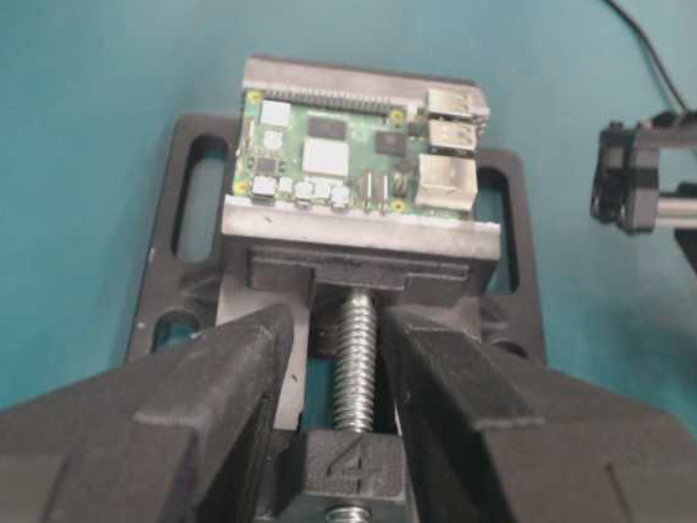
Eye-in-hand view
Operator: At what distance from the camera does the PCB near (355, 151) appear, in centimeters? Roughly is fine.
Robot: 31 cm from the camera.
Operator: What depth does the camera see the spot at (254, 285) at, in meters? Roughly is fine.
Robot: It's roughly 0.30 m from the lens.
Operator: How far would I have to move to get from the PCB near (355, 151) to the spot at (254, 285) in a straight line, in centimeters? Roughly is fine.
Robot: I get 7 cm.
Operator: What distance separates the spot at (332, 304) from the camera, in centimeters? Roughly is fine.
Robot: I'd say 29 cm.
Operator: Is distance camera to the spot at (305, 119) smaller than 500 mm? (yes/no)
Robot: Yes.
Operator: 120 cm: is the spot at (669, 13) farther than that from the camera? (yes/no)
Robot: No.
